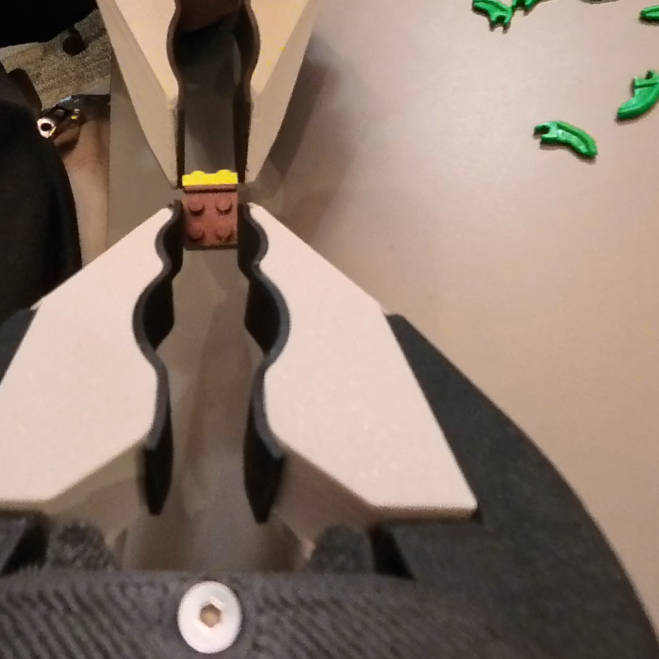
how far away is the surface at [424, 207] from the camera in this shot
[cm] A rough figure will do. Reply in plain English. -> Its depth is about 18 cm.
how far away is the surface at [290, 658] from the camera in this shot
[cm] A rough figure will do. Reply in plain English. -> Its depth is about 5 cm.
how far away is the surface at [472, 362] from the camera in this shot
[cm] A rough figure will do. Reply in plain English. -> Its depth is about 16 cm.
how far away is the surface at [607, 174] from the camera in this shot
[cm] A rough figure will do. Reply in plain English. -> Its depth is about 18 cm.
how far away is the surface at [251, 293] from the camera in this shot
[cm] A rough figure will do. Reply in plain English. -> Its depth is about 11 cm.
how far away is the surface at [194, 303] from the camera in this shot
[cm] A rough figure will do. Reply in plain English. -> Its depth is about 18 cm.
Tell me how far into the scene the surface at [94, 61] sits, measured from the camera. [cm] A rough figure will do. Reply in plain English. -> Roughly 112 cm from the viewpoint.
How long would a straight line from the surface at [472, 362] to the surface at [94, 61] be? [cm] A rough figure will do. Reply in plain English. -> Straight line: 132 cm.
